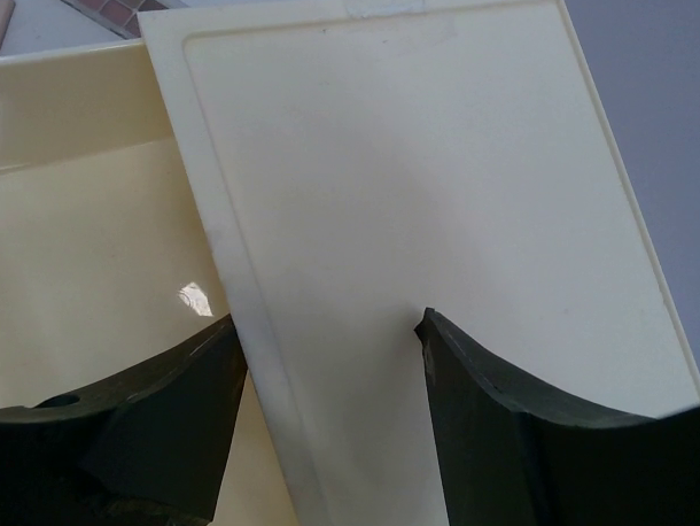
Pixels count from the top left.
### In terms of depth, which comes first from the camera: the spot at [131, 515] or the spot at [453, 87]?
the spot at [131, 515]

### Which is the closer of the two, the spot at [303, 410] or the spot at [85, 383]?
the spot at [303, 410]

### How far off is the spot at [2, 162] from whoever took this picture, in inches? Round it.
around 7 inches

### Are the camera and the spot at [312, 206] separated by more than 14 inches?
no

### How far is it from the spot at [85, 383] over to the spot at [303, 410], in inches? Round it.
around 4 inches

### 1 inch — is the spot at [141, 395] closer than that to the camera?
no

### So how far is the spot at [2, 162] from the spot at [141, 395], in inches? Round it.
around 6 inches

